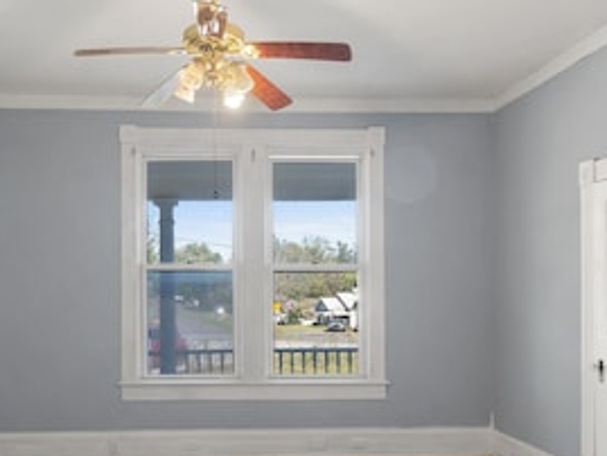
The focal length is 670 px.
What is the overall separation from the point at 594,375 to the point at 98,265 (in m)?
3.53

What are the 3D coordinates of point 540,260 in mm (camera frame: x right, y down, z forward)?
(1631, 256, 4878)

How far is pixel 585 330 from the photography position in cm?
427

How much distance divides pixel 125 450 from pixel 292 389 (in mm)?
1395

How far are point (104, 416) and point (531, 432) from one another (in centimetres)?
317

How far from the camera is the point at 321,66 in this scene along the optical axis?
4652 mm

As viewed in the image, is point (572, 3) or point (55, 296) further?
point (55, 296)

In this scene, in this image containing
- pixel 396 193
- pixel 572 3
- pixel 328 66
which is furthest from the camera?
pixel 396 193

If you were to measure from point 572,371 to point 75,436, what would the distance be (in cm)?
357

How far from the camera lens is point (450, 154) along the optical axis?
5.61 meters

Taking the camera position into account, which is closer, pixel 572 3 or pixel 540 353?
pixel 572 3

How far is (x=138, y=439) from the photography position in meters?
4.95

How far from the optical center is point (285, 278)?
17.7 feet

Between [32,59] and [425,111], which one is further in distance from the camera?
[425,111]

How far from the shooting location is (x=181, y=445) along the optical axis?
16.4ft

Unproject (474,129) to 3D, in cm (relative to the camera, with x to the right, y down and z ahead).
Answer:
(135, -76, 567)

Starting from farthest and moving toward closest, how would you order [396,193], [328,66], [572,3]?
1. [396,193]
2. [328,66]
3. [572,3]

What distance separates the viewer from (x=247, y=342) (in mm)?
5231

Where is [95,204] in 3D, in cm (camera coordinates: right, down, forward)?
(-164, -17, 512)

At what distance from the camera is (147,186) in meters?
5.31

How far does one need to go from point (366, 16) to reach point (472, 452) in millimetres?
3424

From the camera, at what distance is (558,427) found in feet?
14.9

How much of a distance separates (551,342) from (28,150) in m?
4.08
